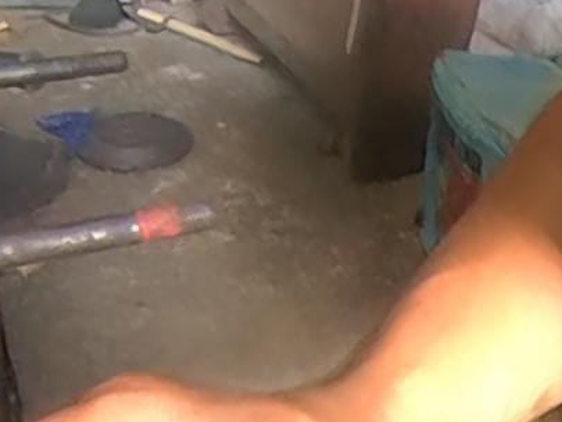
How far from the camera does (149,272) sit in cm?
72.0

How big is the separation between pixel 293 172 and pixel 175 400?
0.698m

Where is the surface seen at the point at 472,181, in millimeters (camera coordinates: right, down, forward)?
(144, -23, 614)

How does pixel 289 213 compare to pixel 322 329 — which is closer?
pixel 322 329

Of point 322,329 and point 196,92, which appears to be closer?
point 322,329

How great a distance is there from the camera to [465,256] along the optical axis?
303mm

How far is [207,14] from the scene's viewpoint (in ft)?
4.141

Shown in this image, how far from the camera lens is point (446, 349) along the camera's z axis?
0.845 feet

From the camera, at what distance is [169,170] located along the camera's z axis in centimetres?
88.4

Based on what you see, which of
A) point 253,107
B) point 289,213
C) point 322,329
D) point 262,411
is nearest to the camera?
point 262,411

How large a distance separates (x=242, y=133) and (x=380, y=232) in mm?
270

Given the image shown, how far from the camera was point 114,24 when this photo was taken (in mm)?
1303

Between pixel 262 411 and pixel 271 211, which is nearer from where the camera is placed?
pixel 262 411

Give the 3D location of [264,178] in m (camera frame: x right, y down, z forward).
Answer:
(-0.018, -0.035, 0.874)

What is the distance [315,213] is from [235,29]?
55.4 centimetres

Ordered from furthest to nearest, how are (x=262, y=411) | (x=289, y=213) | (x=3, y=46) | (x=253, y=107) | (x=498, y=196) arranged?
(x=3, y=46), (x=253, y=107), (x=289, y=213), (x=498, y=196), (x=262, y=411)

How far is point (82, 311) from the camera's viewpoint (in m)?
0.678

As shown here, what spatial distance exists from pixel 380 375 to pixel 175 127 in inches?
29.91

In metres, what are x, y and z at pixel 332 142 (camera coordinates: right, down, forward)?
(0.060, -0.080, 0.944)

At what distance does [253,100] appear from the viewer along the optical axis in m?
1.044

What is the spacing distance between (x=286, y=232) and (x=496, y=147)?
264mm

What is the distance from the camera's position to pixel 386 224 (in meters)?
0.791

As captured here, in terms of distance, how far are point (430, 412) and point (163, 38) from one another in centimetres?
107.2
